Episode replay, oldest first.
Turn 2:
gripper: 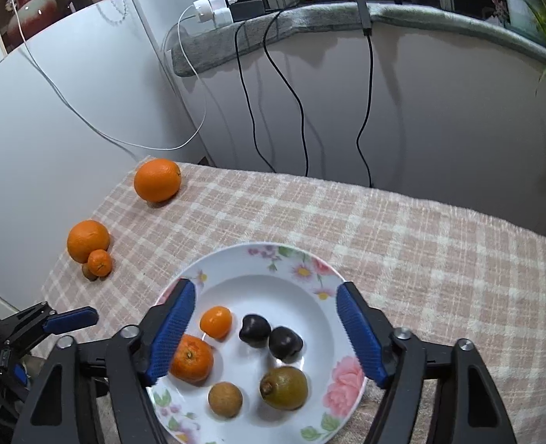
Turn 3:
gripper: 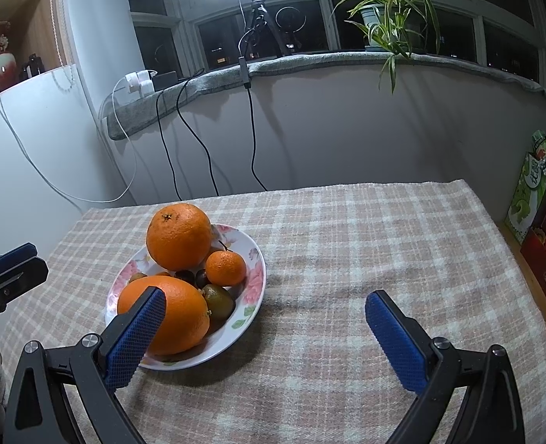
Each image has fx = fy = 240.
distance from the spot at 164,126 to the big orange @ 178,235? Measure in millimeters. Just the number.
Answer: 412
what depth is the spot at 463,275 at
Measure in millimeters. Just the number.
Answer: 188
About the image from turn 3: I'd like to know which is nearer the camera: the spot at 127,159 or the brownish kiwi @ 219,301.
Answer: brownish kiwi @ 219,301
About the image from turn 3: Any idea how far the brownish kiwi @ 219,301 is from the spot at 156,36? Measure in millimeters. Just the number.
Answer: 1189
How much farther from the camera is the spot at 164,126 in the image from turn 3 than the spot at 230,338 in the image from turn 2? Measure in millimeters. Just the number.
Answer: 322
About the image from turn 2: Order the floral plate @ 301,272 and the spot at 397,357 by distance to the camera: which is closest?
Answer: spot at 397,357
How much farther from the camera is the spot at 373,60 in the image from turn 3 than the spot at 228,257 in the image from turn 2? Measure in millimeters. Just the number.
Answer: 147
